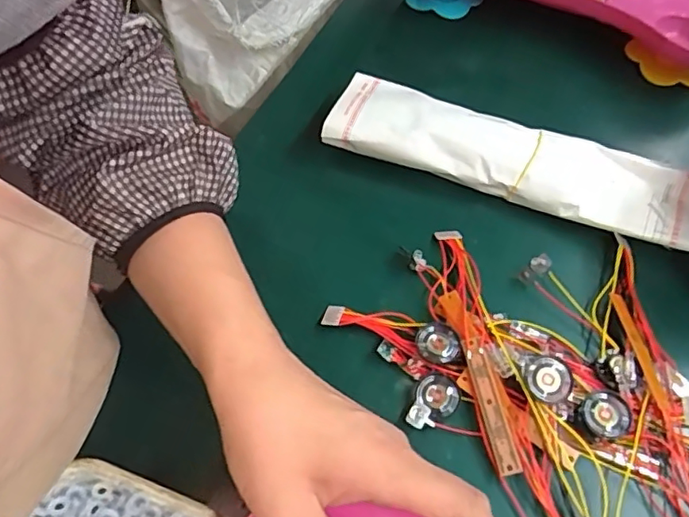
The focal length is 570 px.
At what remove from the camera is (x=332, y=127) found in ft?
1.433

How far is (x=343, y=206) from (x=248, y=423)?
22.2 cm

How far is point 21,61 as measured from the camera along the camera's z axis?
0.270 m

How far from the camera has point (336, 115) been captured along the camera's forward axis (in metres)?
0.439

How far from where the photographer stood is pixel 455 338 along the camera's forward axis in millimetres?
357

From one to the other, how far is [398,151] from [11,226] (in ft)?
0.944

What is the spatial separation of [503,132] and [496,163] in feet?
0.102

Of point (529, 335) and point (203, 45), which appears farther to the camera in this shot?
point (203, 45)

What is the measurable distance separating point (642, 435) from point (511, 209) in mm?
180

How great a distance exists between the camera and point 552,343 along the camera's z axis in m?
0.363

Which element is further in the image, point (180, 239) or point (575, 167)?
point (575, 167)

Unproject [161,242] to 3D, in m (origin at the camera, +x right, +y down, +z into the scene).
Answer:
(-0.090, -0.008, 0.288)

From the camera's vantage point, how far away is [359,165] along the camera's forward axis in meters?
0.467

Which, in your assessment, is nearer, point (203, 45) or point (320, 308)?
point (320, 308)

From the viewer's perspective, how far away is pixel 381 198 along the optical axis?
0.452 m

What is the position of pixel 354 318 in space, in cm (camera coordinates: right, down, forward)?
(0.7, 3.8, 37.5)

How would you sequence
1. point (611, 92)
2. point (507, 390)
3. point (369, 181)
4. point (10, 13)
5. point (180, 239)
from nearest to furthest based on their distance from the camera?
point (10, 13), point (180, 239), point (507, 390), point (369, 181), point (611, 92)

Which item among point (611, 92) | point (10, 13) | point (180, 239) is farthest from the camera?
point (611, 92)

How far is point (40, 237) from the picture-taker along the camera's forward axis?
206mm

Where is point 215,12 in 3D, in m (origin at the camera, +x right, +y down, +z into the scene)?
(-0.122, -0.234, 0.540)

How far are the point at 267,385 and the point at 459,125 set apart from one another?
10.15 inches

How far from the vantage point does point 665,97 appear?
0.527 metres

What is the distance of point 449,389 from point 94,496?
0.641 feet
